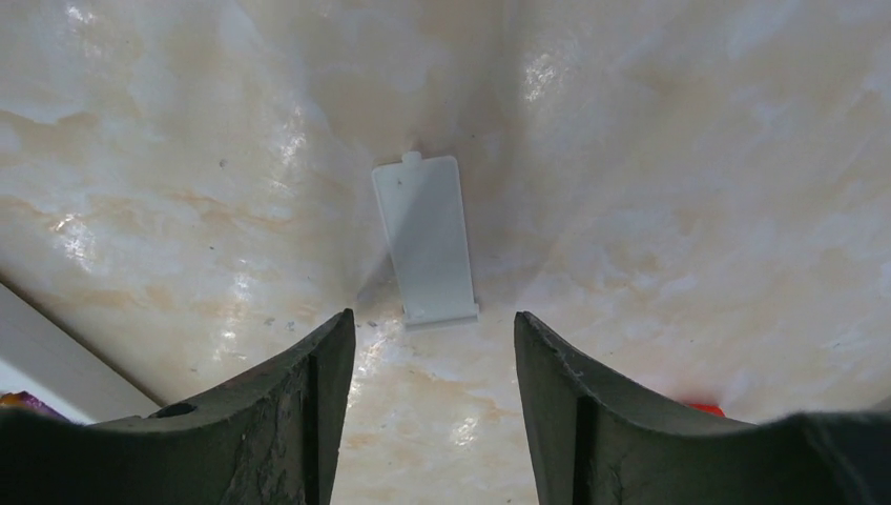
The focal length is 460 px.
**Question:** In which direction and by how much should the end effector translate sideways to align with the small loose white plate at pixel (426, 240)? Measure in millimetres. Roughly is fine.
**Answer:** About 2 millimetres left.

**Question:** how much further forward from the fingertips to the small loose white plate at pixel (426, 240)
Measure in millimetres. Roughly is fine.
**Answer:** Looks like 13 millimetres.

